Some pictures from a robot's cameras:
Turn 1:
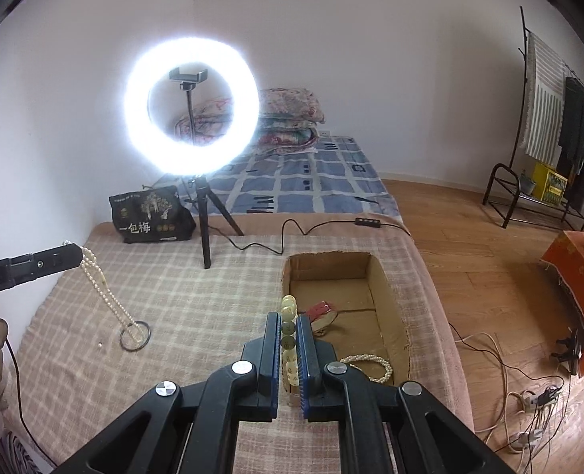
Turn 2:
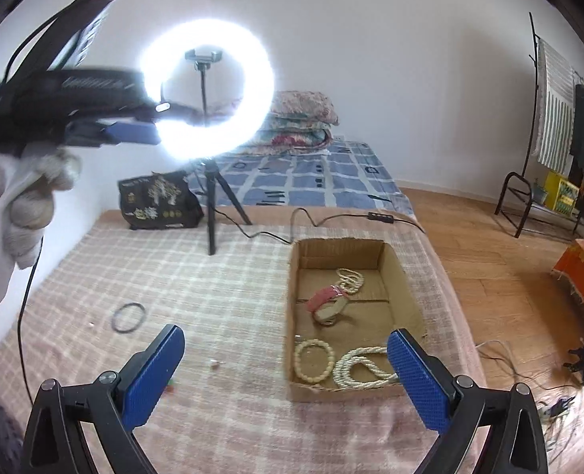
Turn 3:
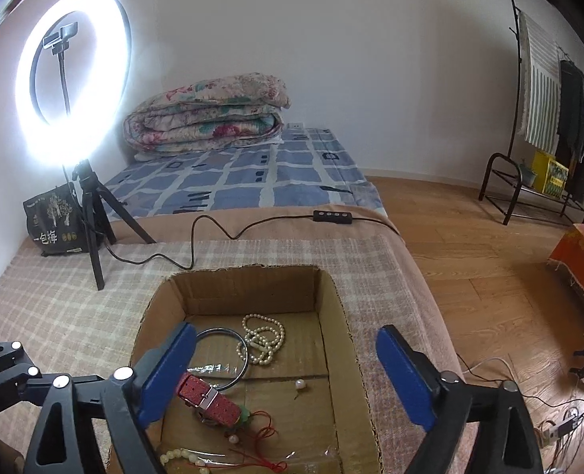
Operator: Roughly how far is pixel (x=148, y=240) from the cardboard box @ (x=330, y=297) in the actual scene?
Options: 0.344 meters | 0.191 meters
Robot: 0.344 meters
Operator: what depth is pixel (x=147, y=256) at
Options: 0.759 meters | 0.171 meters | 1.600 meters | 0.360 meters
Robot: 0.360 meters
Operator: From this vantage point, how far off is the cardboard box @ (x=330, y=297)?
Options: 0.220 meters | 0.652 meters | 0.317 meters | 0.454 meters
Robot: 0.220 meters
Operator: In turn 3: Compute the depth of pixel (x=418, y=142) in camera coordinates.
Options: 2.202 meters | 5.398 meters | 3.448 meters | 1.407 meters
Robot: 1.407 meters
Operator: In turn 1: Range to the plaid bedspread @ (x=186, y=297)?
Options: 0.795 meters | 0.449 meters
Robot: 0.449 meters
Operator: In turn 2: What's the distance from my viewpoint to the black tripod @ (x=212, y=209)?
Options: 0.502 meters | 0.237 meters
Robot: 0.502 meters
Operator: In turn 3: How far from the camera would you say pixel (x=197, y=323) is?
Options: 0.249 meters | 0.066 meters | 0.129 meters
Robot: 0.249 meters
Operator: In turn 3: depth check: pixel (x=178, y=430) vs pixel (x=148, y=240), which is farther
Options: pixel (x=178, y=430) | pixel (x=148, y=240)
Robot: pixel (x=148, y=240)
